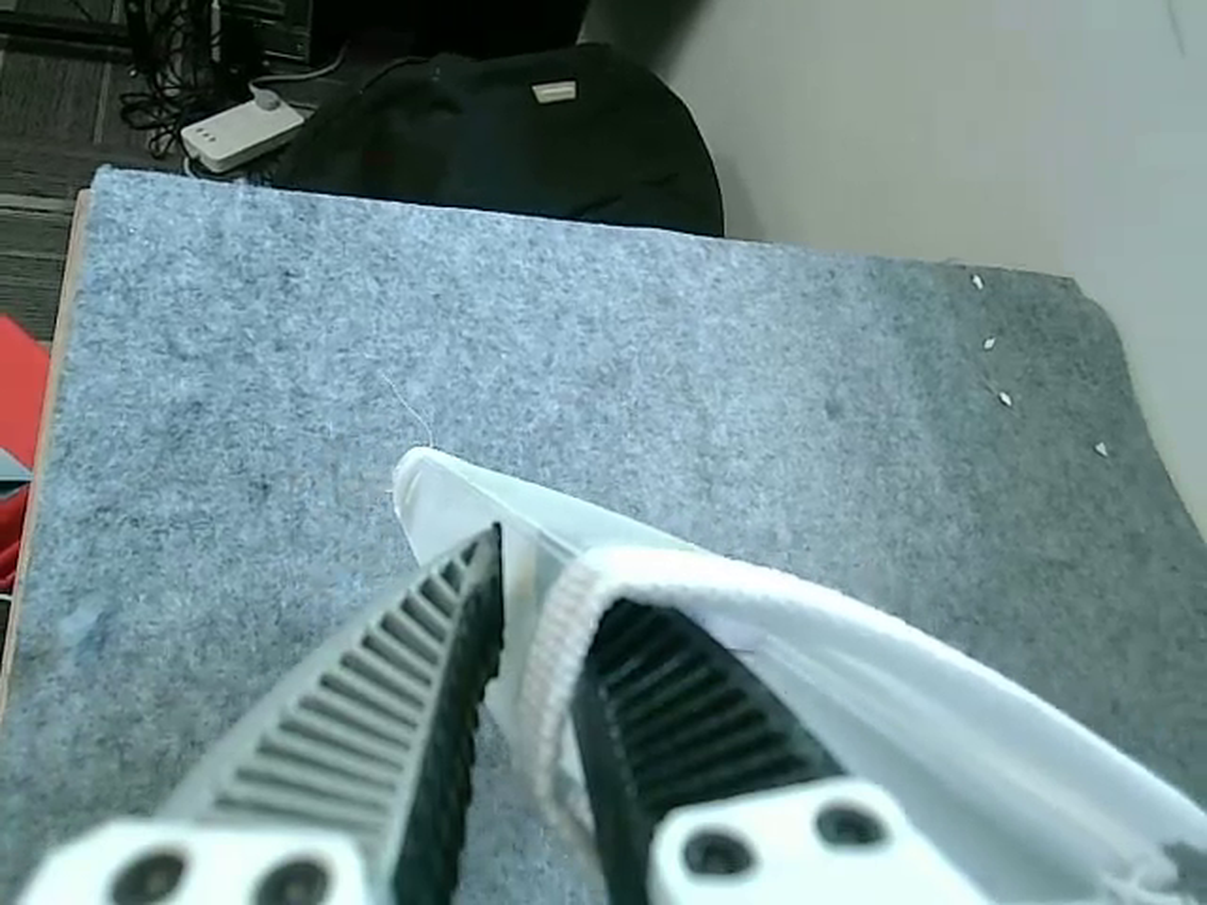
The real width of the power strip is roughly 93 mm.
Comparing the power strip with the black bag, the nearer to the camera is the black bag.
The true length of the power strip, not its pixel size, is 202 mm.
